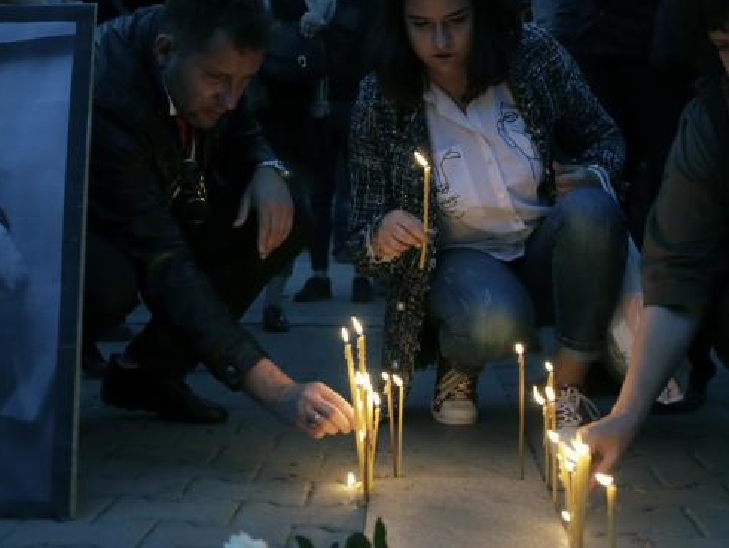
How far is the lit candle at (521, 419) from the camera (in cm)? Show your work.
Edges: (519, 343), (523, 478)
Actual size ≈ 35.5 cm
Apparent size = √((523 - 519)² + (478 - 343)²) = 135 px
Focal length ≈ 1250 px
Depth = focal length × actual size / apparent size = 1250 × 35.5 / 135 = 328.7 cm
